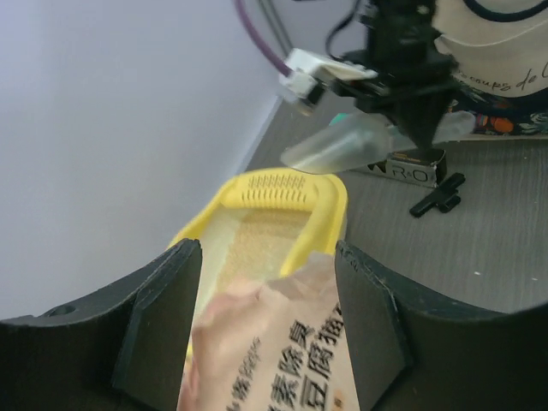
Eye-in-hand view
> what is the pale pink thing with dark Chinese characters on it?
It's a printed bag that looks like tofu cat litter.
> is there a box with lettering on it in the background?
Yes, there's a small box with letters on its side in the background.
> distance from camera to the spot at pixel [418, 116]? Answer in a sentence.
It's 32.6 centimetres away.
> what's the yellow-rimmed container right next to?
the pale pink printed bag
> How much more distant than the spot at pixel [534, 231] is the spot at pixel [64, 45]? Tell me briefly.
Close to 7.3 centimetres.
> Order the spot at pixel [353, 77] and the spot at pixel [267, 187] by distance to the camera: which is closest? Tell me briefly.
Looks like the spot at pixel [353, 77].
> Can you see whether the spot at pixel [480, 305] or the silver lettered box seen at [403, 169] is farther from the camera? Answer in a sentence.
The farther one is the silver lettered box seen at [403, 169].
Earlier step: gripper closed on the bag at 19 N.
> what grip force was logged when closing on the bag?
19 N
